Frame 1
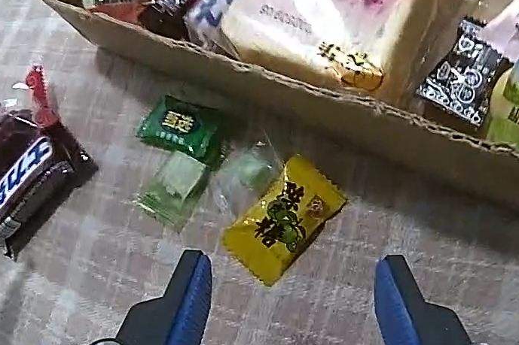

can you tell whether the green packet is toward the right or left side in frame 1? left
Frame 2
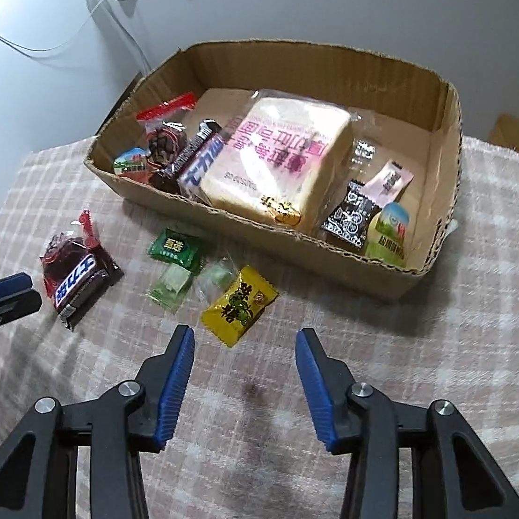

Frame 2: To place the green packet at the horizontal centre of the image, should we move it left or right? right
